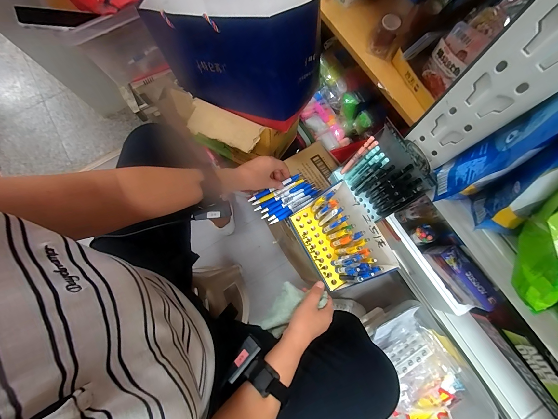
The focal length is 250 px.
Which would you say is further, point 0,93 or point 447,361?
point 0,93

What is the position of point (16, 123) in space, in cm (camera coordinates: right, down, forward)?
(-109.9, -36.0, 103.0)

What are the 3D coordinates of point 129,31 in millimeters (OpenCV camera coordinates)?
(-359, -427, 591)

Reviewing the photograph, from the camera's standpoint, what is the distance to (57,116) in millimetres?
1037

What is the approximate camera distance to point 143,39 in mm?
626

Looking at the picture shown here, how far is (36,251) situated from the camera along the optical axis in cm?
21.6

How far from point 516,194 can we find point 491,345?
24.62 inches

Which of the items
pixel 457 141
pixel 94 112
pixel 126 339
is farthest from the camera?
pixel 94 112

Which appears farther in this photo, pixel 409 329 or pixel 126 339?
pixel 409 329

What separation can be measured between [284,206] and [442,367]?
630 millimetres

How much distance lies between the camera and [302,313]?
16.79 inches

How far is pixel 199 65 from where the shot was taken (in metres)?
0.48

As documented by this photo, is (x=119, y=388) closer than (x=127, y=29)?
Yes

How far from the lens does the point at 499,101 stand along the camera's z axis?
27.0 centimetres

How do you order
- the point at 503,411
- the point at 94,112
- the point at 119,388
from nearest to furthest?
1. the point at 119,388
2. the point at 503,411
3. the point at 94,112

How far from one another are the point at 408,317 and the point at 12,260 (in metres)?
0.85

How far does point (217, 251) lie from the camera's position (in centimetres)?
90.8

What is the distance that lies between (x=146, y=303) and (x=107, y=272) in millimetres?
51

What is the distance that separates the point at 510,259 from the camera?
0.38 m

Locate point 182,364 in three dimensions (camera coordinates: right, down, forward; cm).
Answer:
(-10.7, 17.2, 27.2)

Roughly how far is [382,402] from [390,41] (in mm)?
675

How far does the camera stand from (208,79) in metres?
0.51

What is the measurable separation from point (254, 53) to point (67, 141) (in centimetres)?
104.6
